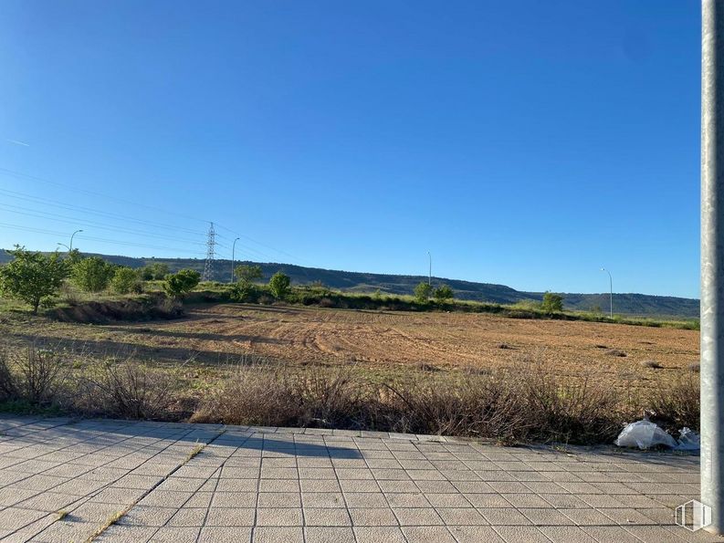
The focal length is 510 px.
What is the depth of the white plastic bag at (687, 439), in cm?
609.8
